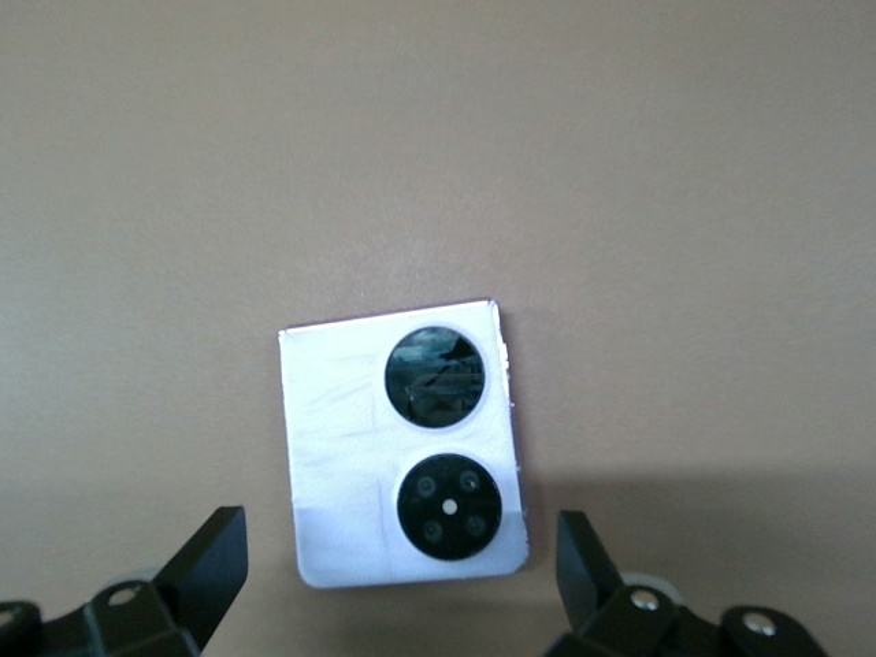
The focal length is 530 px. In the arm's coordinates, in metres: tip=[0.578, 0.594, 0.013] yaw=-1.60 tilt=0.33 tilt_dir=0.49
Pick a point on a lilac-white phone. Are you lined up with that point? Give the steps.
Lilac-white phone: at (401, 461)
Spot straight below the gripper: (406, 523)
Error right in the image ≈ -0.001 m
Error up in the image ≈ 0.019 m
Image right, in the arm's axes = (cos(yaw), sin(yaw)) = (cos(-1.60), sin(-1.60)) = (-0.029, -1.000)
Image up, in the arm's axes = (-sin(yaw), cos(yaw)) = (1.000, -0.029)
Move = error right · image right + error up · image up = -0.001 · (-0.029, -1.000) + 0.019 · (1.000, -0.029) = (0.019, 0.000) m
Target = tip + move = (0.578, 0.594) + (0.019, 0.000) = (0.597, 0.594) m
Length of the move = √(0.019² + 0.000²) = 0.019 m
Lined up (within 0.02 m)? 0.019 < 0.02, so yes
